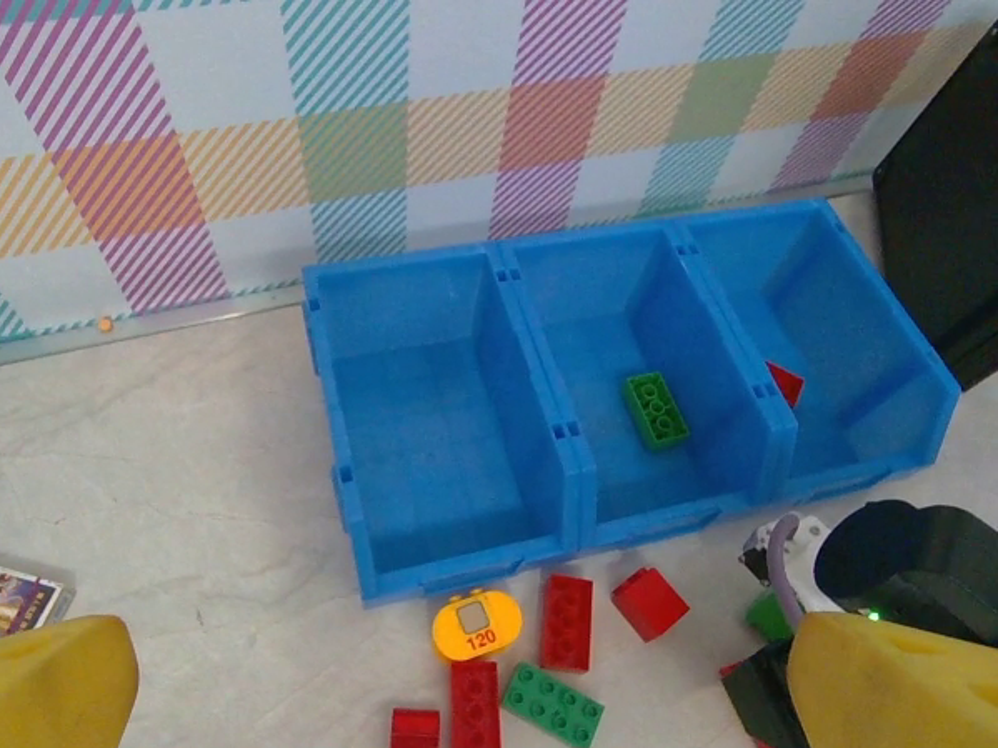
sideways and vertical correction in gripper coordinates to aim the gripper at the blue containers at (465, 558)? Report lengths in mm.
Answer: Right by 7 mm / down by 220 mm.
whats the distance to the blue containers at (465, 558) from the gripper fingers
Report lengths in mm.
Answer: 362 mm.
